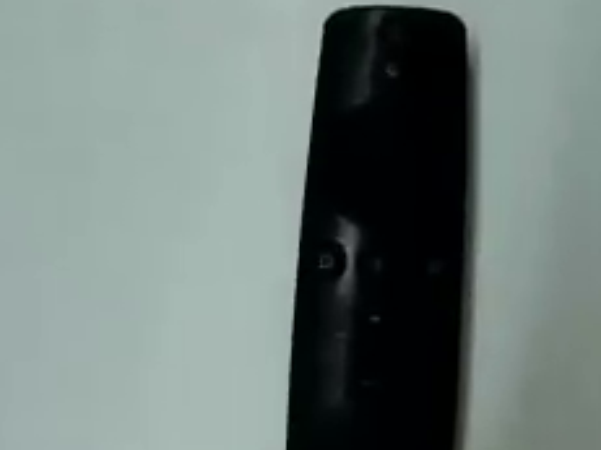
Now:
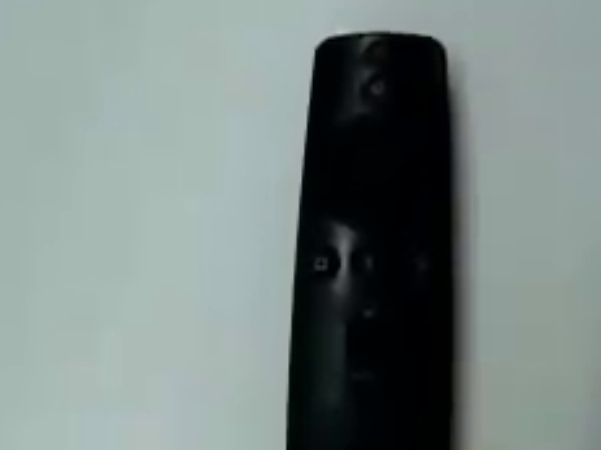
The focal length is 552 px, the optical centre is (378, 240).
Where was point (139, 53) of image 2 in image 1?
out of view
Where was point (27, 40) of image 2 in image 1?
out of view
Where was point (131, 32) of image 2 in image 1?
out of view
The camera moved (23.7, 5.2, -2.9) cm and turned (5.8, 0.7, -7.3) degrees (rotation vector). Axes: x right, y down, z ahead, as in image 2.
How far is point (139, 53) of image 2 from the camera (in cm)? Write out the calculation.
Match in image 1: out of view, so can't triangulate
Estimated depth ≈ 16.4 cm
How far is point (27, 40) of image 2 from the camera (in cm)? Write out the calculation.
Match in image 1: out of view, so can't triangulate
Estimated depth ≈ 17.1 cm
